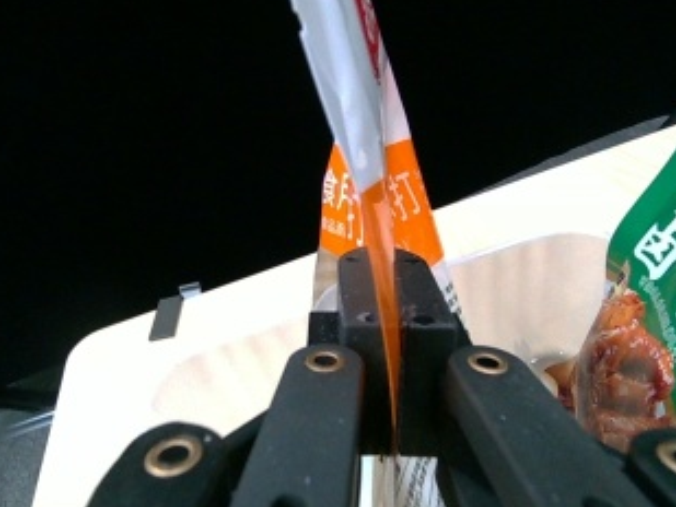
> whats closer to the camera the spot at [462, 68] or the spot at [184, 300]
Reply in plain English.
The spot at [184, 300], I think.
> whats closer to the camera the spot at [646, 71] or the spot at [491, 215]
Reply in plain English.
The spot at [491, 215], I think.
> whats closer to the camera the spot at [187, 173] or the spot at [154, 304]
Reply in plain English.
The spot at [187, 173], I think.
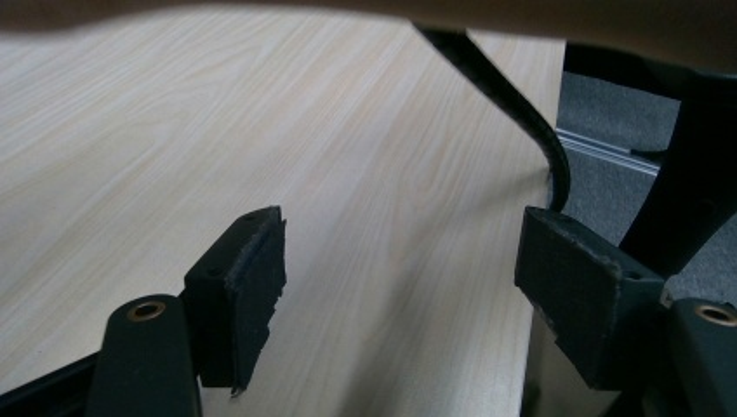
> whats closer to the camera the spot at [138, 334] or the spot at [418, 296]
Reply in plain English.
The spot at [138, 334], I think.
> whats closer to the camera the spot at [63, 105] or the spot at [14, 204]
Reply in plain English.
The spot at [14, 204], I think.
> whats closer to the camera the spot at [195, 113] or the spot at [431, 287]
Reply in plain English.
The spot at [431, 287], I think.
